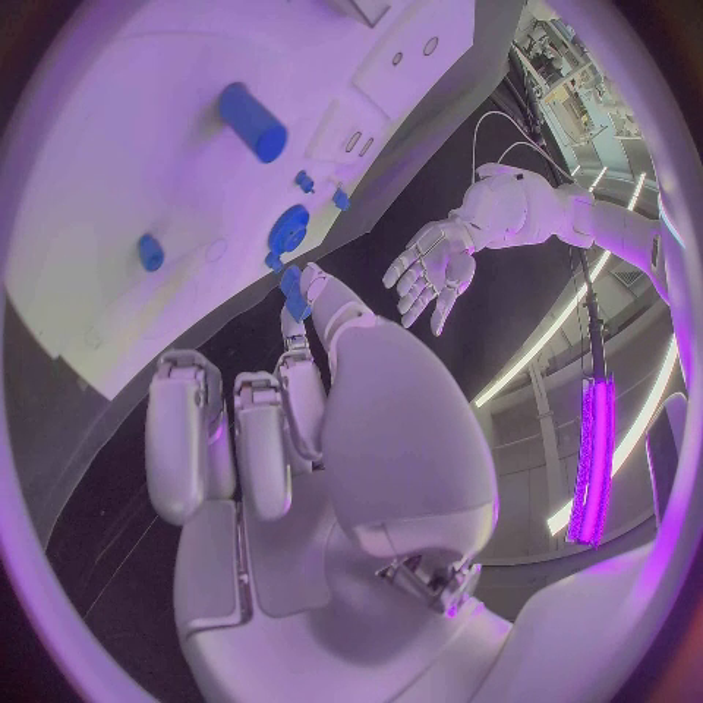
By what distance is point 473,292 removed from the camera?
2.933 feet

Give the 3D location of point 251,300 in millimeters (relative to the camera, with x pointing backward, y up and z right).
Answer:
(-305, 68, -156)

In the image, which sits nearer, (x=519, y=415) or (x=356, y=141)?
(x=356, y=141)

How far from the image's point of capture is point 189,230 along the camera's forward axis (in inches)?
3.98

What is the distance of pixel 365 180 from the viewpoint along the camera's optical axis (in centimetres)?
30.4

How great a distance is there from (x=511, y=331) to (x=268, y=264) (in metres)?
1.311

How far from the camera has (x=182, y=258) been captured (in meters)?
0.116

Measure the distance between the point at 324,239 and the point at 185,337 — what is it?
0.305 meters

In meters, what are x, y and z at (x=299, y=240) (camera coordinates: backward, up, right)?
(-0.237, 0.115, -0.058)

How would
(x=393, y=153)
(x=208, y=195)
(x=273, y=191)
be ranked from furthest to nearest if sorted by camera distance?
(x=393, y=153)
(x=273, y=191)
(x=208, y=195)

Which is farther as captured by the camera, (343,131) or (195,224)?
(343,131)

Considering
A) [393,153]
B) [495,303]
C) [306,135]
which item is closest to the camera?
[306,135]

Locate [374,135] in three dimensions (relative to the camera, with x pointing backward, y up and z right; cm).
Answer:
(-18.3, 21.0, 3.6)

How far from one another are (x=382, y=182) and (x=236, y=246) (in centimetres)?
36.0

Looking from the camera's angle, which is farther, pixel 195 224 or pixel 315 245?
pixel 315 245

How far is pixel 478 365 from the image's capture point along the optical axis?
1.035 m

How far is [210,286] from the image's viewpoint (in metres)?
0.175

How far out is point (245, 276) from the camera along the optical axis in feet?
0.751

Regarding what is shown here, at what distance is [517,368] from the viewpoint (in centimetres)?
170.2

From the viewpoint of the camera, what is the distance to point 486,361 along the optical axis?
1.019 m

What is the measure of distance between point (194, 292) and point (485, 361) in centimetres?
132.8

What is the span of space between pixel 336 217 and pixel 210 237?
26.8 centimetres

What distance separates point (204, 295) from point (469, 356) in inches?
48.13
